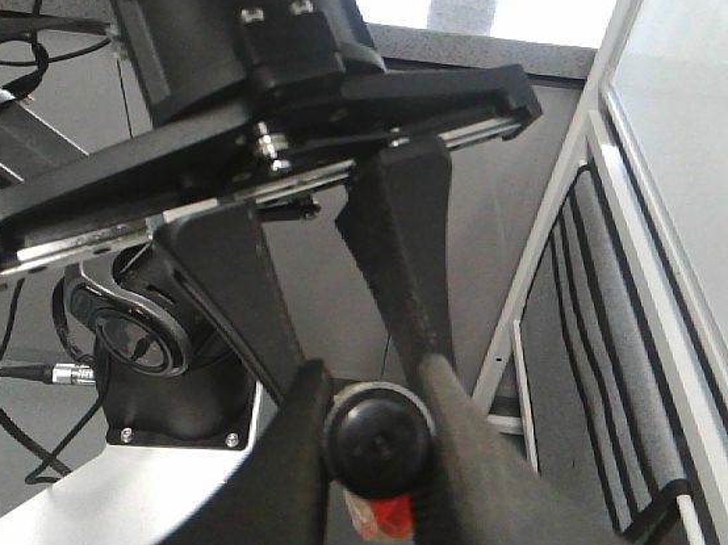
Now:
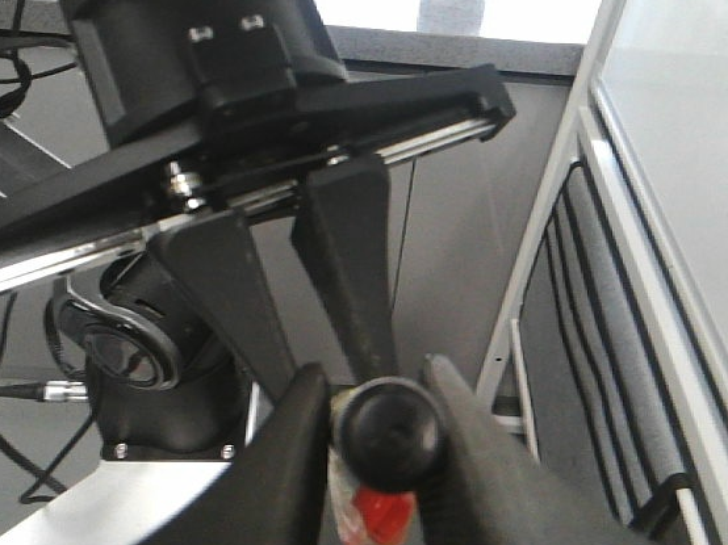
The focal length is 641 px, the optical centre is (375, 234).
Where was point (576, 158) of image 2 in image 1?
[584, 161]
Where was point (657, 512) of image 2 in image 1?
[656, 518]
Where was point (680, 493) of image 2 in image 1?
[680, 499]
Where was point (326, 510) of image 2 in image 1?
on the gripper
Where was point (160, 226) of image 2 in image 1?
[190, 210]
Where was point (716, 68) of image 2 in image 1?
out of view
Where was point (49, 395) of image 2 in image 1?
[56, 378]
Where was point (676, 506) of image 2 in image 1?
[675, 512]
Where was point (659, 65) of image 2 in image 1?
[671, 71]
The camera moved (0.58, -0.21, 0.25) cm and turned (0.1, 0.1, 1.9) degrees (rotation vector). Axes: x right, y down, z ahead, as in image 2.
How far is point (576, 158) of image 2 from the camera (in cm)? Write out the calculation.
In image 1: (584, 161)
Lens distortion: small
With the camera's turn undone = (584, 161) rotated by (-0.1, -0.1, -1.9) degrees = (580, 155)
Shift in x = 580 − 576 = 4 px, too small to triangulate
Depth by eye ≈ 77.8 cm
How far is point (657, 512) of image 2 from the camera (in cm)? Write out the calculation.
In image 1: (656, 518)
Lens distortion: small
With the camera's turn undone = (656, 518) rotated by (-0.1, -0.1, -1.9) degrees = (664, 510)
Shift in x = 664 − 657 = 7 px, too small to triangulate
Depth by eye ≈ 49.6 cm
